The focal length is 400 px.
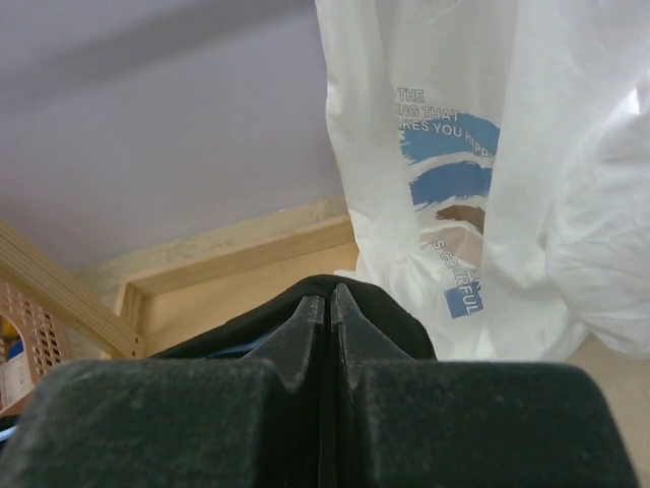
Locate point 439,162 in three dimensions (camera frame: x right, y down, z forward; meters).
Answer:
(0.117, -0.095, 0.434)

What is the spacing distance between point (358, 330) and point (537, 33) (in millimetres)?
216

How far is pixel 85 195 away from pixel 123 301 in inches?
7.45

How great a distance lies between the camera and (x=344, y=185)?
54.5cm

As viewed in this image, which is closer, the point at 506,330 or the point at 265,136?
the point at 506,330

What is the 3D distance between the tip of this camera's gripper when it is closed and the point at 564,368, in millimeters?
117

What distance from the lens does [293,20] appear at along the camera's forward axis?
48.8 cm

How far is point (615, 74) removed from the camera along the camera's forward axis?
0.628 feet

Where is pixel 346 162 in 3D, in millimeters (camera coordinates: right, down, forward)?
(19, -113, 519)

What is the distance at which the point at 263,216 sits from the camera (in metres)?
0.704

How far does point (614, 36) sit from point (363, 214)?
0.382 metres

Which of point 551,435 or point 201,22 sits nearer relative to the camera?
point 551,435

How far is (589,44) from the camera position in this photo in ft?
0.648

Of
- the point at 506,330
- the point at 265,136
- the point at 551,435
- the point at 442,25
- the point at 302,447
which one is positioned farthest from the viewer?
the point at 265,136

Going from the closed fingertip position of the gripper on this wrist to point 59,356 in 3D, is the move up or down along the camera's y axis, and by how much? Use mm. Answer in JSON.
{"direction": "down", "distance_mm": 142}

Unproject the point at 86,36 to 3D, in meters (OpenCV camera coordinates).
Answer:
(-0.293, -0.254, 0.470)

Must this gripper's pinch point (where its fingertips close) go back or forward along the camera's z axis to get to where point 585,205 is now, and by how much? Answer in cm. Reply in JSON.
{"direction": "forward", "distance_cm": 7.7}

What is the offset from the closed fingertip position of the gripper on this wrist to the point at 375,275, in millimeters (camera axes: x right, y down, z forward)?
(59, 18, 384)

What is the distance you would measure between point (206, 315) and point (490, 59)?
490 mm

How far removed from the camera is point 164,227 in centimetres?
70.1

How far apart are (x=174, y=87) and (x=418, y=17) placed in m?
0.351

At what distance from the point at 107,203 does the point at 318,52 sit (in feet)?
1.365

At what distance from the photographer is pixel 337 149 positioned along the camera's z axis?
51.4 cm

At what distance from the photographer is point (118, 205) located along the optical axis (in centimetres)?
65.4

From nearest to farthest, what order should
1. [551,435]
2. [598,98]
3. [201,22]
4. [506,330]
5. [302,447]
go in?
[551,435], [302,447], [598,98], [506,330], [201,22]

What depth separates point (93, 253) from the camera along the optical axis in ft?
2.372

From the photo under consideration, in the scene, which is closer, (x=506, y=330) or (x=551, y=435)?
(x=551, y=435)
